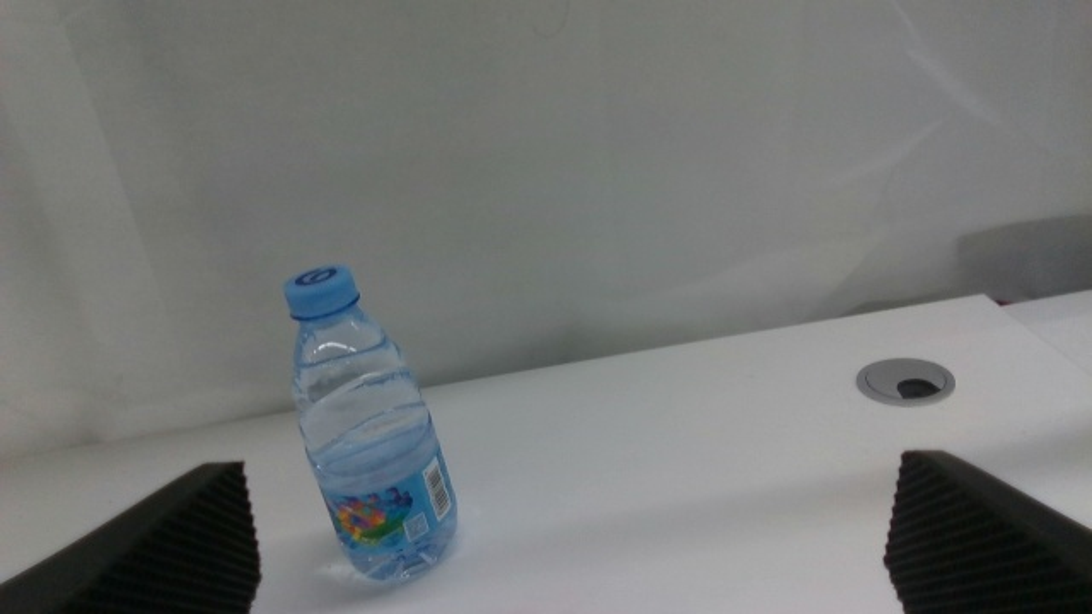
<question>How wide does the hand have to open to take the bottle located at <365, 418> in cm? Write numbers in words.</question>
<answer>Six centimetres.</answer>
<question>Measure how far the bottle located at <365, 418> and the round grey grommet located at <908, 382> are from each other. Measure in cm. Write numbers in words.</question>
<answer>Thirty-four centimetres.</answer>
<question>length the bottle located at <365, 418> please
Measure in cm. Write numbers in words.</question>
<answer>Seventeen centimetres.</answer>
